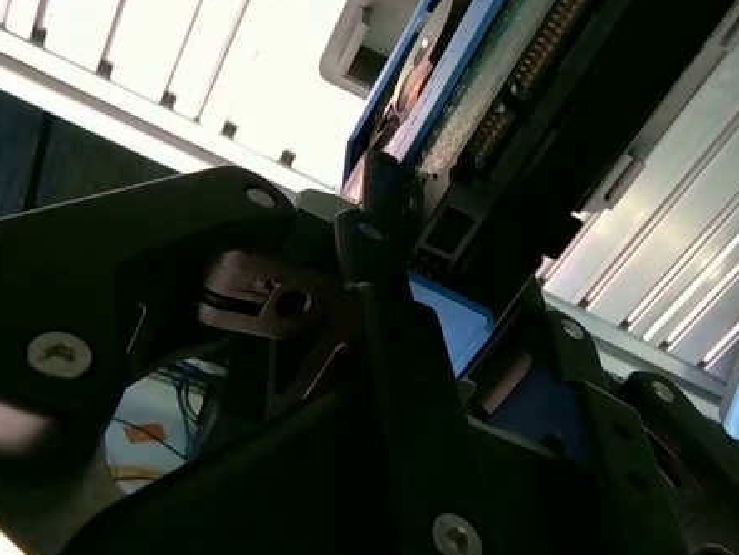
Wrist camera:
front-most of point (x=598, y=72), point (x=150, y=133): point (x=598, y=72)
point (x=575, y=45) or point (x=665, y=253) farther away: point (x=665, y=253)
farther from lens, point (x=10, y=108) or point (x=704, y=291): point (x=10, y=108)
